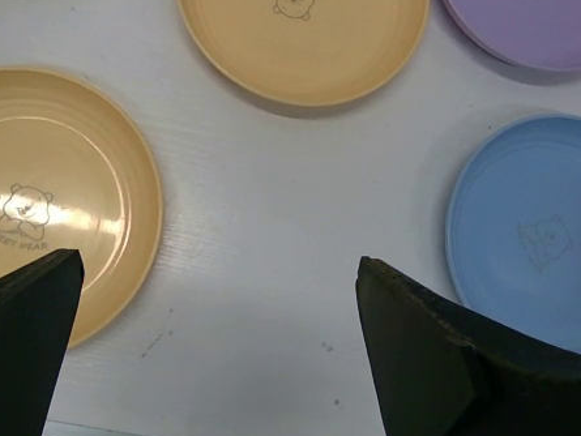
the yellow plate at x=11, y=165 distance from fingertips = 269 mm
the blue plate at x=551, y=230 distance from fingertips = 369 mm
